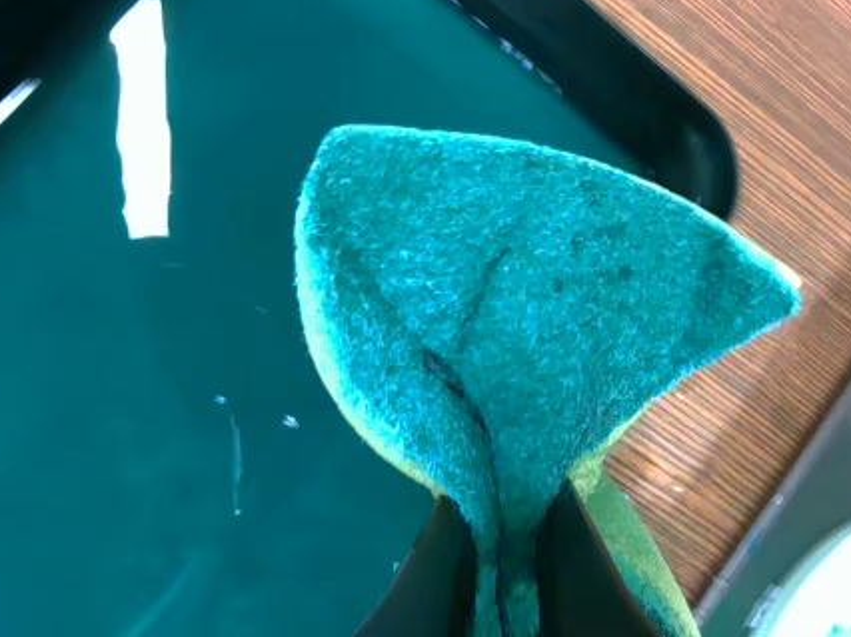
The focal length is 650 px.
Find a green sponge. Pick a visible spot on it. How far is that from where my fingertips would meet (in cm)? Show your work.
Where the fingertips would meet: pixel (505, 509), depth ≈ 9.5 cm
Green sponge: pixel (526, 288), depth ≈ 9.5 cm
Forward = object depth - fingertip depth = 9.5 - 9.5 = 0.0 cm
Right of the fingertips ≈ 0.3 cm
Down from the fingertips ≈ -3.2 cm
Straight-line distance = sqrt(forward^2 + right^2 + down^2) = sqrt(0.0^2 + 0.3^2 + (-3.2)^2) = 3.2 cm
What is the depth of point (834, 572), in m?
0.232
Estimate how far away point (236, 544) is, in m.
0.183
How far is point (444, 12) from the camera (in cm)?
20.7
